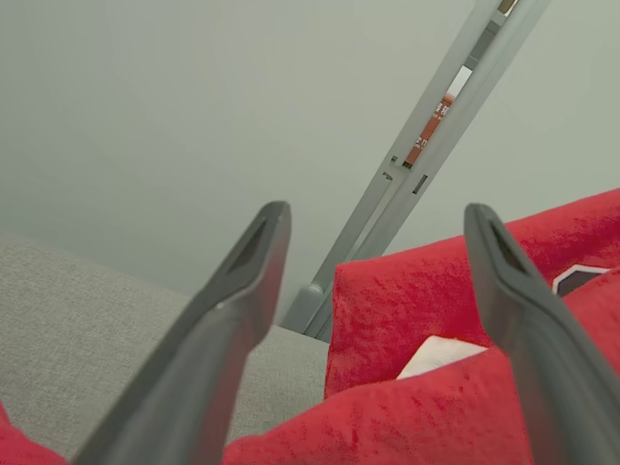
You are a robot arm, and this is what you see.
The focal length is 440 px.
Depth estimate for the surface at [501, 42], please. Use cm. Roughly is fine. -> 55
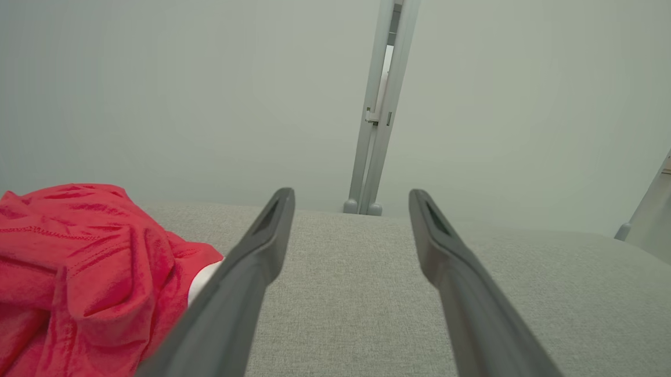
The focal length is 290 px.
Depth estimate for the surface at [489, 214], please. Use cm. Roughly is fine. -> 85
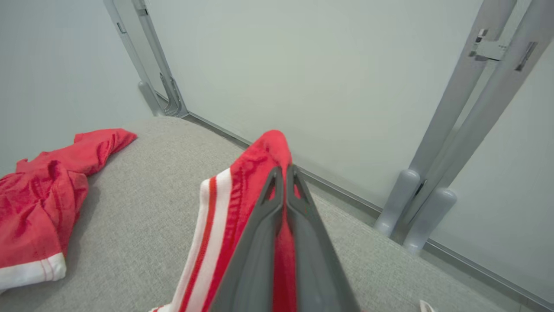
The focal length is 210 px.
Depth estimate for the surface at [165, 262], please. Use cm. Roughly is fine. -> 20
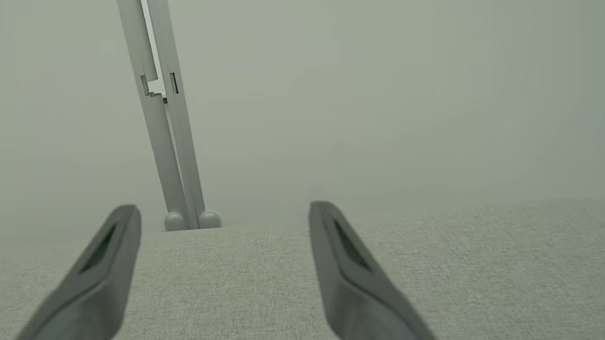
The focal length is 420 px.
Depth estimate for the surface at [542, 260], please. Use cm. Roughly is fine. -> 38
